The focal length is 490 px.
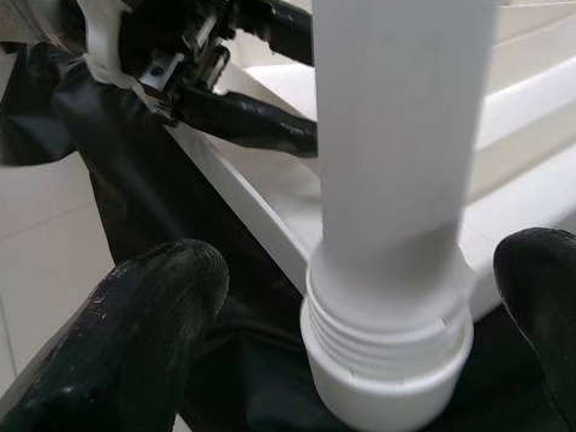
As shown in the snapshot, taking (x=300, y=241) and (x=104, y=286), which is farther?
(x=300, y=241)

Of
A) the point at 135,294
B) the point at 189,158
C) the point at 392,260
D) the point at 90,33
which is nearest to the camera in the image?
the point at 135,294

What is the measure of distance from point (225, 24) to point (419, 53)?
162 millimetres

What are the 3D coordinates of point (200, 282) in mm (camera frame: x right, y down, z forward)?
(-16, 12, 90)

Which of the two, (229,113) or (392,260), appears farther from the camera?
(229,113)

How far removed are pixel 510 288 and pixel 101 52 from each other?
183mm

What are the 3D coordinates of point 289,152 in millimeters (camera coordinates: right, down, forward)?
(1, -29, 219)

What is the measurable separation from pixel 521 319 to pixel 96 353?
73 millimetres

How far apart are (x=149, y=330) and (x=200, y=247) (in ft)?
0.102

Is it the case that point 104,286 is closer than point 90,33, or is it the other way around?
point 104,286

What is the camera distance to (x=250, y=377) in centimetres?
20.1

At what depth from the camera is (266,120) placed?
0.211 metres

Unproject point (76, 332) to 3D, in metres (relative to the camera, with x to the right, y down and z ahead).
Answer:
(-0.028, 0.015, 0.066)

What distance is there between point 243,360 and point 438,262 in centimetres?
11.4

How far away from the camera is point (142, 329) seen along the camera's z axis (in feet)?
0.223

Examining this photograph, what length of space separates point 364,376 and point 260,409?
0.062 metres

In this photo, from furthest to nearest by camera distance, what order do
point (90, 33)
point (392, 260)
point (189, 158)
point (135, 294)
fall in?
point (189, 158) → point (90, 33) → point (392, 260) → point (135, 294)

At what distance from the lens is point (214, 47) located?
222 mm

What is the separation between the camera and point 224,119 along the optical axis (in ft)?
0.699

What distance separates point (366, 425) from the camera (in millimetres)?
164

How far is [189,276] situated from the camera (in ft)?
0.284

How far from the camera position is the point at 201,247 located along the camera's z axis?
10.0cm

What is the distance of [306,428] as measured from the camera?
181mm
